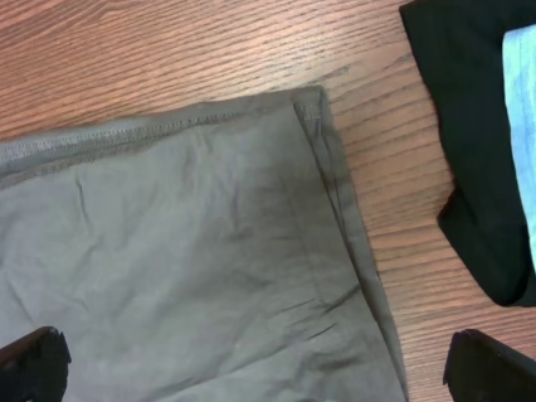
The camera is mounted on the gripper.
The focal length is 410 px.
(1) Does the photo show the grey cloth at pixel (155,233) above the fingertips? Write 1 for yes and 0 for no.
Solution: 1
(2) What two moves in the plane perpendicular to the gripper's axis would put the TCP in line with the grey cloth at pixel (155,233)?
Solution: left 81mm, down 86mm
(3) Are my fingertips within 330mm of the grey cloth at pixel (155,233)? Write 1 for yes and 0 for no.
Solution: 1
